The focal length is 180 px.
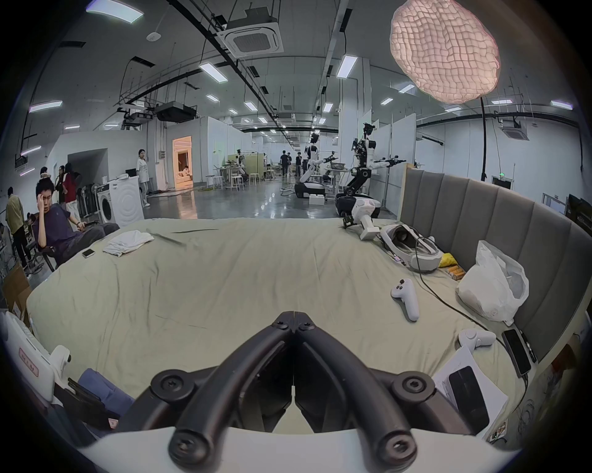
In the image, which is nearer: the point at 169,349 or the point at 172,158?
the point at 169,349

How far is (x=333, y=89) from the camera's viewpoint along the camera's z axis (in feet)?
15.69

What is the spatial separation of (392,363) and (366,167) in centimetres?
259.2

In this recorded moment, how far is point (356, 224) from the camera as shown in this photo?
0.87 m

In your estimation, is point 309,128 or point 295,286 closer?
point 295,286

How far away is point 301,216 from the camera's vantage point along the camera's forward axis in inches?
108.50

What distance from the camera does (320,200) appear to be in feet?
11.15

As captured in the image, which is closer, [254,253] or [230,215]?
[254,253]

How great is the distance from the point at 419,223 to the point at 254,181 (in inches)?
241.29

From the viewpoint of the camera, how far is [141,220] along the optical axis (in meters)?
0.98

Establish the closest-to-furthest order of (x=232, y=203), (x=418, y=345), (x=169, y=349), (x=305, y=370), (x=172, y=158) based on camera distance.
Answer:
(x=305, y=370), (x=169, y=349), (x=418, y=345), (x=232, y=203), (x=172, y=158)

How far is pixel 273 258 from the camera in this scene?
0.59m

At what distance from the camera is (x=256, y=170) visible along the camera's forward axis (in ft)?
20.75

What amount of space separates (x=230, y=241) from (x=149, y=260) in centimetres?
34.5

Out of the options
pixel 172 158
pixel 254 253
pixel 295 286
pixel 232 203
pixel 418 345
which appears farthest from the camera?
pixel 172 158

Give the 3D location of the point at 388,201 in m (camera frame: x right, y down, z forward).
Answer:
(1.769, -0.676, 3.032)

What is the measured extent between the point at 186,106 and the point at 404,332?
7916 mm

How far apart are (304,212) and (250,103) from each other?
19.034 ft

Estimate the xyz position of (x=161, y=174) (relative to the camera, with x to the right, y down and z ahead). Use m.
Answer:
(-5.435, -2.541, 5.414)

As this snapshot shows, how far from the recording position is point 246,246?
65.5 centimetres

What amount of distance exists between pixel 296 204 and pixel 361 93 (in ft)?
15.37

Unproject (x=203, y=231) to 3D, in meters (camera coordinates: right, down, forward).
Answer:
(-0.454, -0.026, 0.785)

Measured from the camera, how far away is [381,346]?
278 mm
